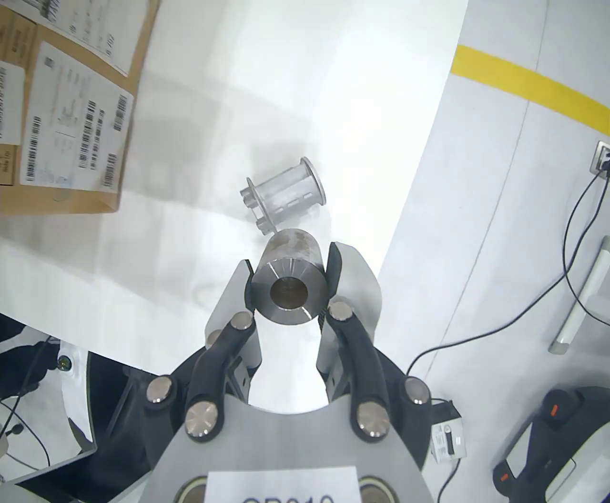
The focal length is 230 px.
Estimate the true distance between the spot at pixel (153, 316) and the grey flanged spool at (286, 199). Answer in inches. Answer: Roughly 8.6 inches.
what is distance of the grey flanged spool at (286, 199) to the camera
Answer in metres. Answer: Roughly 0.205 metres.
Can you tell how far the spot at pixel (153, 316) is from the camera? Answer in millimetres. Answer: Roughly 285 millimetres.
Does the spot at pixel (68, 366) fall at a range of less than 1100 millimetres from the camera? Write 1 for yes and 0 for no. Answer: 1
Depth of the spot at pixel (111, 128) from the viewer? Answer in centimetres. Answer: Roughly 21.5 centimetres.
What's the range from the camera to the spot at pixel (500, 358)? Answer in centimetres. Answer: Roughly 78.6 centimetres.
